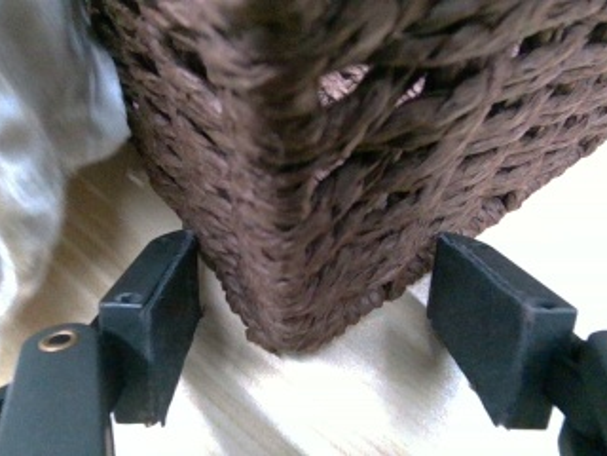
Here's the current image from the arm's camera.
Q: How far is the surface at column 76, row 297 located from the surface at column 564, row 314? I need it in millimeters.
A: 102
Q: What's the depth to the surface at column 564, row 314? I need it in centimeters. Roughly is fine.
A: 6
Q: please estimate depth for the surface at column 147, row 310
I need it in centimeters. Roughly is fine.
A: 6
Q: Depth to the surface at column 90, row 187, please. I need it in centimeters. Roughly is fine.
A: 12
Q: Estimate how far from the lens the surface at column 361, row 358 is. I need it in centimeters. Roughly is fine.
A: 10
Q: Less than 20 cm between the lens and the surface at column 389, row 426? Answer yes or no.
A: yes
